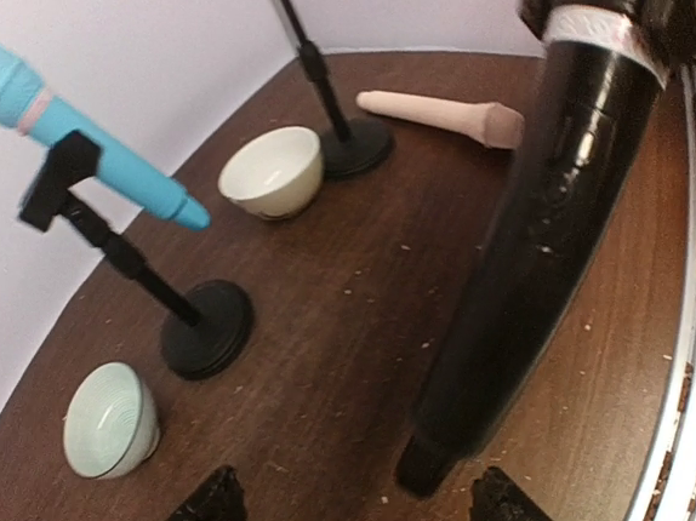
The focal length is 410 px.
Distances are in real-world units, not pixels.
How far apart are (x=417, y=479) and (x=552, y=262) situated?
0.312 ft

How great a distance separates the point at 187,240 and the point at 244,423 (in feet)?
0.902

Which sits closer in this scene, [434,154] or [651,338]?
[651,338]

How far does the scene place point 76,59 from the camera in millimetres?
476

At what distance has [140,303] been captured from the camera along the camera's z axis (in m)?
0.462

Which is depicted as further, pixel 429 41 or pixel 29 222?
pixel 429 41

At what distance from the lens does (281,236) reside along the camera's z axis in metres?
0.440

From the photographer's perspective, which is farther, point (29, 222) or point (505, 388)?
point (29, 222)

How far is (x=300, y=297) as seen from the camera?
0.380 meters

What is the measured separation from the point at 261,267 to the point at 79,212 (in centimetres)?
20.3

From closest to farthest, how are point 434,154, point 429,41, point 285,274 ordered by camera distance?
point 285,274 → point 434,154 → point 429,41

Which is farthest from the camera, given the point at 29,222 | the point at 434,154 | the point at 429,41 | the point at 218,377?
the point at 429,41

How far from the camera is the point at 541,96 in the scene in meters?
0.093

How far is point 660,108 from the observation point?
1.227 feet

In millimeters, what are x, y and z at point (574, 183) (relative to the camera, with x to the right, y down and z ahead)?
(54, -19, 87)

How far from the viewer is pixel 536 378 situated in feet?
0.858

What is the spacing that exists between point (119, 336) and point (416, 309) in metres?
0.356

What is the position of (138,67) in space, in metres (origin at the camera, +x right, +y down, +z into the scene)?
(-0.342, -0.320, 0.562)

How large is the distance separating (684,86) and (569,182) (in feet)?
1.758

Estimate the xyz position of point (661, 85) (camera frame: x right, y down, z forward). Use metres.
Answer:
(0.078, -0.045, 0.076)

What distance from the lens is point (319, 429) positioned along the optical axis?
0.962 ft

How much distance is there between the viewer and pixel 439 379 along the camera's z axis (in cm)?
11.9

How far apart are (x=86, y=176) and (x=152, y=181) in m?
0.051
